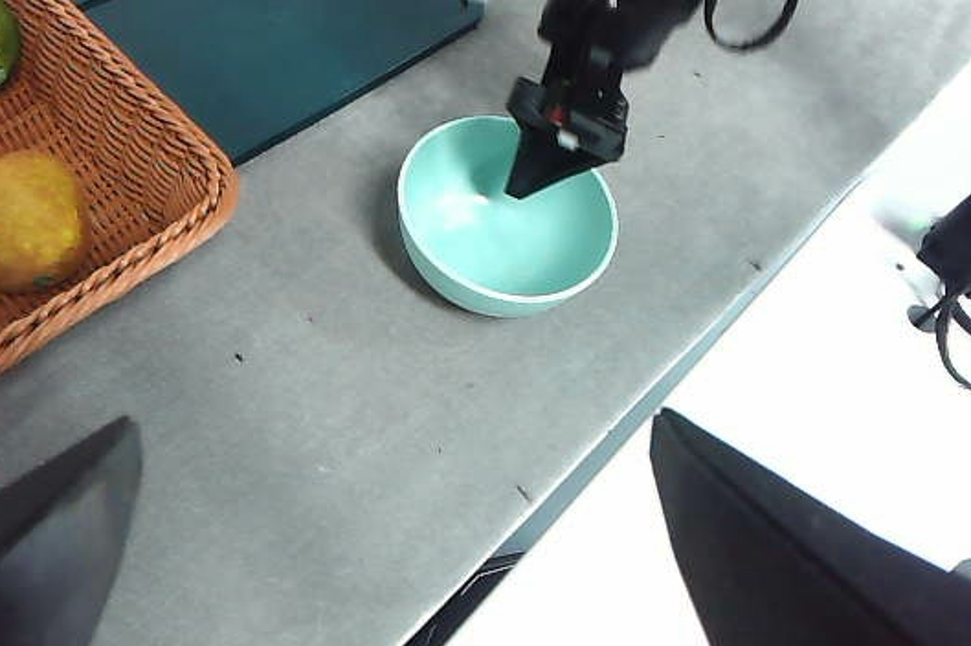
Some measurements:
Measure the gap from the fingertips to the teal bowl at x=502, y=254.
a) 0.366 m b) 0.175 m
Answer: a)
